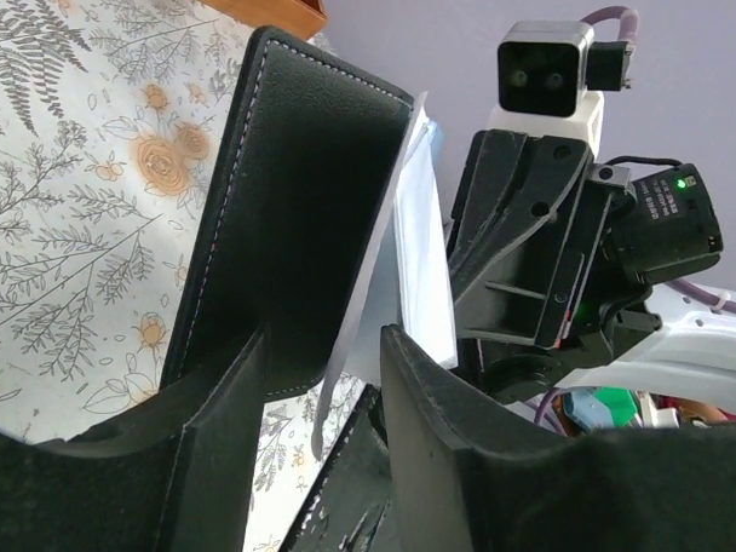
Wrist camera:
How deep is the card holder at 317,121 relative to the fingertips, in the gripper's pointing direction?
1.1 inches or so.
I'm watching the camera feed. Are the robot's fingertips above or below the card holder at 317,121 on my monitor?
In the camera image, the robot's fingertips are below the card holder at 317,121.
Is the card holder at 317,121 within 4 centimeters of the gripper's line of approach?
No.
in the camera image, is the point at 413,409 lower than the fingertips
Yes.
